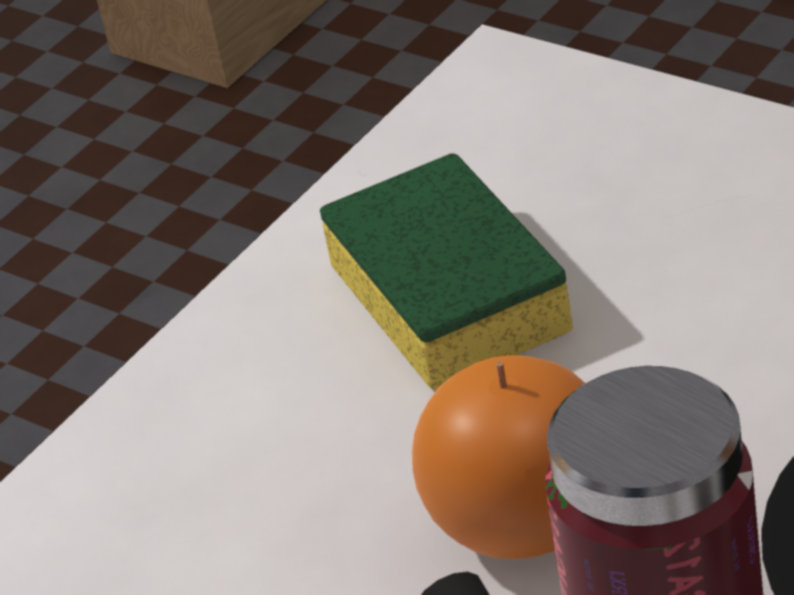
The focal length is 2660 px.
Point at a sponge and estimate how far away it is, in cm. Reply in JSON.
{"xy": [446, 269], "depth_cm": 101.0}
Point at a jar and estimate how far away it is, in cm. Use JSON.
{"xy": [652, 488], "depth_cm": 75.1}
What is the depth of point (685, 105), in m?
1.120
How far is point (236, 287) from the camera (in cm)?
107.0
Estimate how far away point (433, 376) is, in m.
0.997
